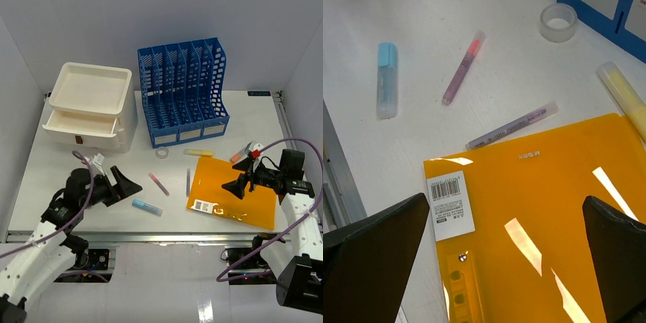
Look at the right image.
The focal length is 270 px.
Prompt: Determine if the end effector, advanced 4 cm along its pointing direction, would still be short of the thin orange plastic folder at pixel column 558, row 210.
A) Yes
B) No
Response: A

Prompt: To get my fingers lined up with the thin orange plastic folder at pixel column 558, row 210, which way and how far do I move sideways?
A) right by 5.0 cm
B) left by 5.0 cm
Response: A

